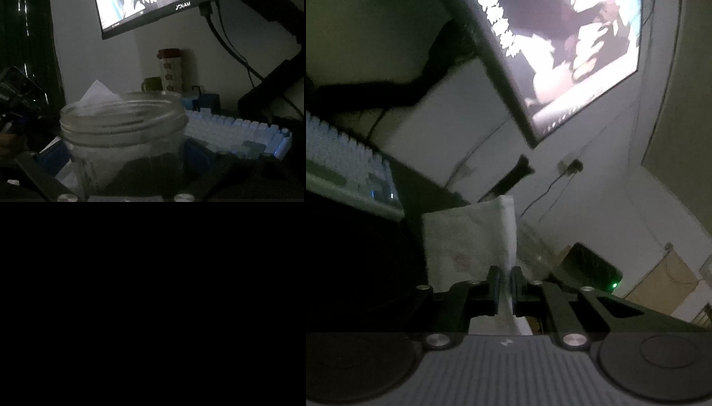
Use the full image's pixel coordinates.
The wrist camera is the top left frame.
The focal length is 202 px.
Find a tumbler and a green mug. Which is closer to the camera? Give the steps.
Tumbler: at (169, 70), depth: about 65.6 cm
Green mug: at (152, 83), depth: about 75.1 cm
Depths: 65.6 < 75.1
Answer: tumbler
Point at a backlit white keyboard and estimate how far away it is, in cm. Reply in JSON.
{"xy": [239, 131], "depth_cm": 32.6}
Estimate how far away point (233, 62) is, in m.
0.504
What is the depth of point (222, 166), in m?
0.076
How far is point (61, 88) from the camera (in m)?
1.410
